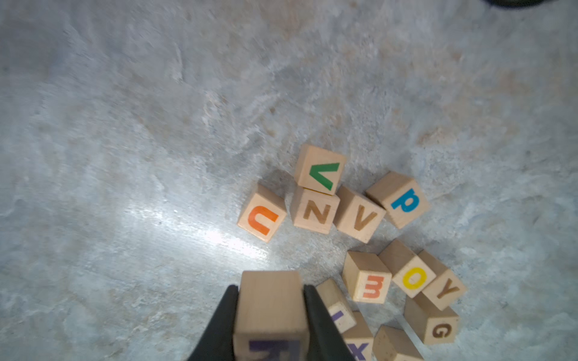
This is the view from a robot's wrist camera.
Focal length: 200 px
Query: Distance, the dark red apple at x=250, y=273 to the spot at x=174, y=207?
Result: There isn't a dark red apple in this view.
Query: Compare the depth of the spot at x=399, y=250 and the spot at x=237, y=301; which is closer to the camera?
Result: The spot at x=237, y=301
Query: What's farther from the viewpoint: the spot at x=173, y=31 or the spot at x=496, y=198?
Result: The spot at x=496, y=198
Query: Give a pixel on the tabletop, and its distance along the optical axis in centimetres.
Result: x=125, y=156, 17.3 centimeters
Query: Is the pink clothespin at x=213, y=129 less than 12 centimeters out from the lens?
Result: The camera can't see the pink clothespin from here.
